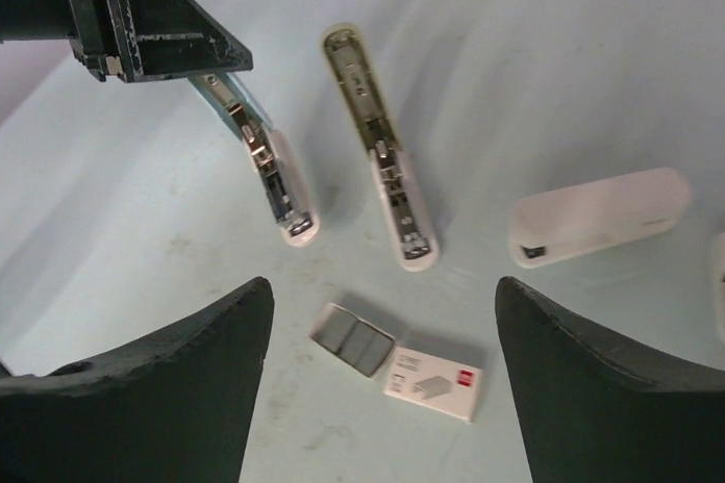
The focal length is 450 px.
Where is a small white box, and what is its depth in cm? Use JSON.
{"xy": [436, 383], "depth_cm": 26.6}
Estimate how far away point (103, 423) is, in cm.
6.2
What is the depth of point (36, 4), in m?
0.225
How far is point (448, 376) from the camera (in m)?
0.266
